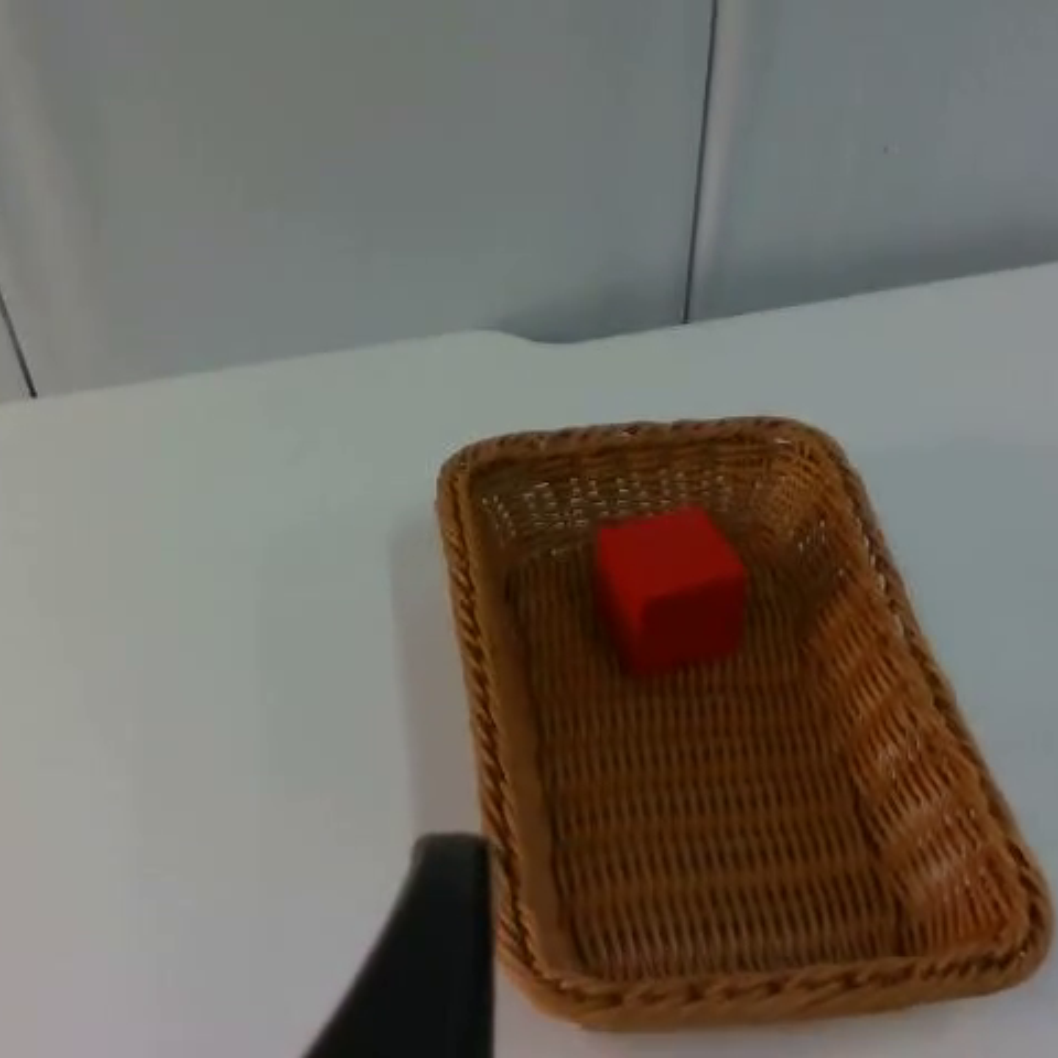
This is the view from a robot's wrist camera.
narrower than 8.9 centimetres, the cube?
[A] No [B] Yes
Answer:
B
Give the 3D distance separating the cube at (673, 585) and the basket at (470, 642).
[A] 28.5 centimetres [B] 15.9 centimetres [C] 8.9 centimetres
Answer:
C
